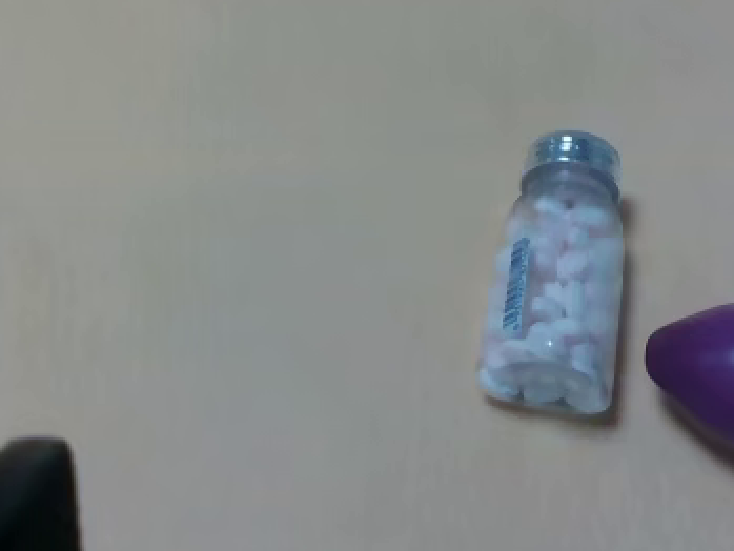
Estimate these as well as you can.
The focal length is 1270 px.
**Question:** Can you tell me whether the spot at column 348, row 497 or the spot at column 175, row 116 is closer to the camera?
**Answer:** the spot at column 348, row 497

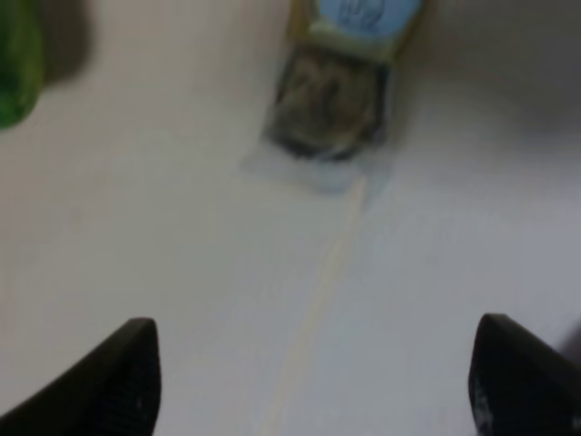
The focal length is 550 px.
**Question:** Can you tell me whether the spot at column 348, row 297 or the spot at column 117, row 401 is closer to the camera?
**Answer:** the spot at column 117, row 401

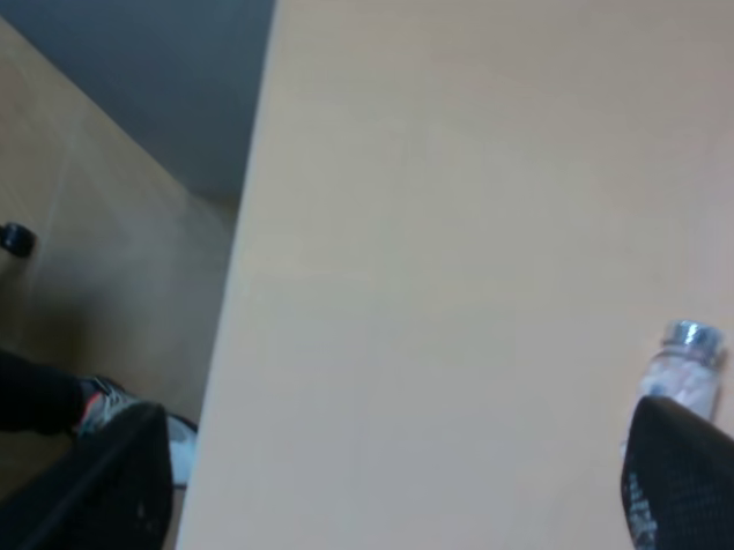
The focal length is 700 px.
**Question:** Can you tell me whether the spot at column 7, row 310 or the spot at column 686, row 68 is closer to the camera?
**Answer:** the spot at column 686, row 68

